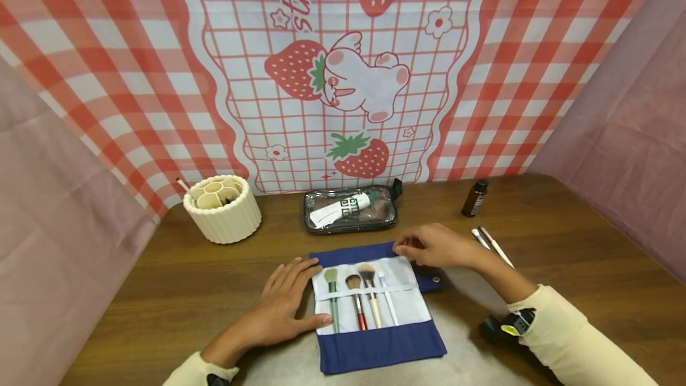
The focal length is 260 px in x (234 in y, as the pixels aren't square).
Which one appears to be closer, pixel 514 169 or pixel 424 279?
pixel 424 279

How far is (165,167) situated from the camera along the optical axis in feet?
1.869

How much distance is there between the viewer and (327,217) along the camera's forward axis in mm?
568

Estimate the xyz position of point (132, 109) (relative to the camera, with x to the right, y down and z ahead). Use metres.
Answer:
(-0.380, -0.167, 0.468)

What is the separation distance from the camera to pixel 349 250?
0.524 metres

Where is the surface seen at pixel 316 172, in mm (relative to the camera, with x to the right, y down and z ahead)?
(-64, -54, 624)

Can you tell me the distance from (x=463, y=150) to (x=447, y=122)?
0.361 feet

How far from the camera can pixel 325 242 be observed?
546mm

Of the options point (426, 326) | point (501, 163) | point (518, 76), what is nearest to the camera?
point (426, 326)

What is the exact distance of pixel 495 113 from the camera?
1.877 ft

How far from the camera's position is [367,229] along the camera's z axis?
0.559 meters

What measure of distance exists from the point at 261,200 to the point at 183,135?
0.239 metres

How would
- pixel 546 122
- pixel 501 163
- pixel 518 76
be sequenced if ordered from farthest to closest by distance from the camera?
pixel 501 163 > pixel 546 122 > pixel 518 76

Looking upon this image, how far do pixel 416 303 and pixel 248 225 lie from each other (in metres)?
0.364

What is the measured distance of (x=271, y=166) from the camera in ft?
1.961

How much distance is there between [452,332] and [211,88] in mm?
595

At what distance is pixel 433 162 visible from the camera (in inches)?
25.91

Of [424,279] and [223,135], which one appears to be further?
[223,135]

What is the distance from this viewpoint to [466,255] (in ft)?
1.221

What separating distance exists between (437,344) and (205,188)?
0.500 m

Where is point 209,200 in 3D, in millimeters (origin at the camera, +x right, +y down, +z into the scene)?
(-250, 15, 486)

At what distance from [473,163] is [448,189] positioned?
3.87 inches

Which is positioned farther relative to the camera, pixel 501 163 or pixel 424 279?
pixel 501 163
